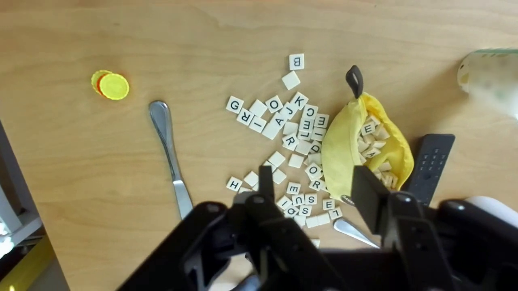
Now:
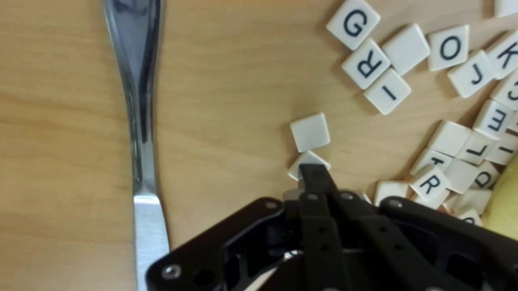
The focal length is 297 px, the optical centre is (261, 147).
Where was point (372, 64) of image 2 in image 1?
[246, 116]
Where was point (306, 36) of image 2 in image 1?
[220, 112]
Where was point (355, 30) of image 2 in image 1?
[235, 107]
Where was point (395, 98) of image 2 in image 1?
[261, 126]
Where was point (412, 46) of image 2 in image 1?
[259, 107]
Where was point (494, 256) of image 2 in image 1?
on the gripper
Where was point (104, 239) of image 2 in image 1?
[165, 202]
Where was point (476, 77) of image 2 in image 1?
[289, 111]
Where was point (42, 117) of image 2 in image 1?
[137, 158]
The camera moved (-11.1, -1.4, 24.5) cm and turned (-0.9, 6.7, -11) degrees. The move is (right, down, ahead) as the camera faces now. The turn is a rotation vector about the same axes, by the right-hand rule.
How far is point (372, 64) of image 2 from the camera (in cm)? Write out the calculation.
Match in image 1: (246, 116)
Lens distortion: small
With the camera's turn undone = (246, 116) rotated by (0.9, -6.7, 11) degrees = (218, 105)
Disparity in x = 218 - 372 = -154 px
Pixels from centre = 218 - 261 = -43 px
Depth = (focal length * move right - pixels from centre * move ahead) / disparity = (297 * (-11.1) - (-43) * 24.5) / (-154) = (-3296.7 - (-1053.5)) / (-154) = -2243.2 / (-154) = 14.6 cm
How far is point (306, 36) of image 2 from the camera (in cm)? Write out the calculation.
Match in image 1: (220, 112)
Lens distortion: small
With the camera's turn undone = (220, 112) rotated by (0.9, -6.7, 11) degrees = (192, 96)
Disparity in x = 192 - 306 = -114 px
Pixels from centre = 192 - 261 = -69 px
Depth = (focal length * move right - pixels from centre * move ahead) / disparity = (297 * (-11.1) - (-69) * 24.5) / (-114) = (-3296.7 - (-1690.5)) / (-114) = -1606.2 / (-114) = 14.1 cm
